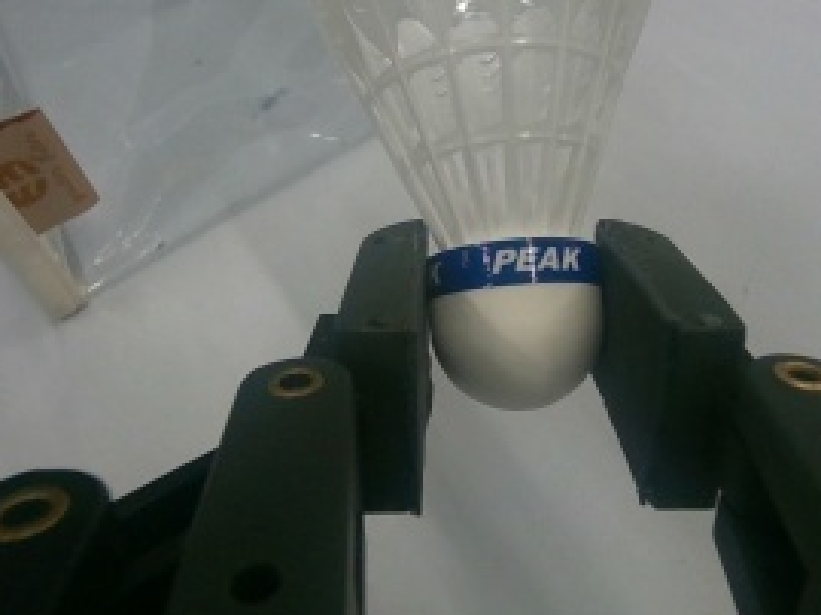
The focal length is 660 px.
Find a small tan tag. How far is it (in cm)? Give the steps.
Position in the image: (31, 168)
Opposite edges: (1, 190), (64, 147)
Apparent size = √((64 − 1)² + (190 − 147)²) = 76 px
Physical size ≈ 1.7 cm
Depth = focal length × physical size / apparent size = 660 × 1.7 / 76 = 14.8 cm
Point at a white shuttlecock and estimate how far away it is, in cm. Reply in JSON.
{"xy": [512, 156], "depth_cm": 9.8}
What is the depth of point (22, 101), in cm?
23.4
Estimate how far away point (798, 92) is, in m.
0.211
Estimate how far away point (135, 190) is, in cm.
20.7
